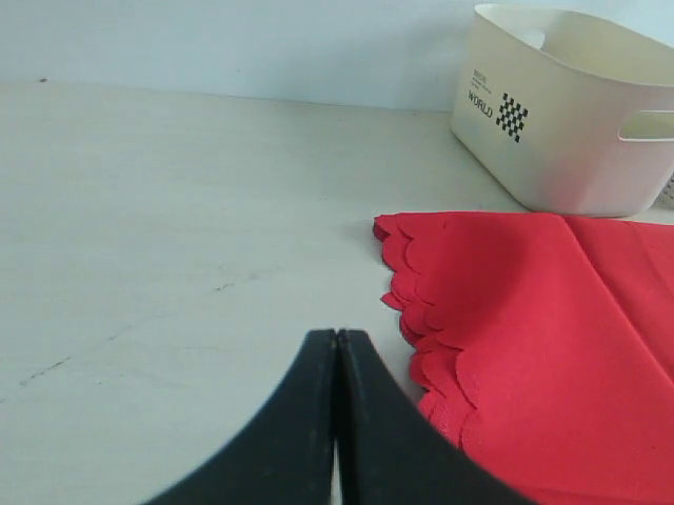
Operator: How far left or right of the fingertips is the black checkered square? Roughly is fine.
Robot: Probably 17 centimetres right.
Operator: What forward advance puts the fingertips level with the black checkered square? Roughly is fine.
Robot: Close to 41 centimetres.
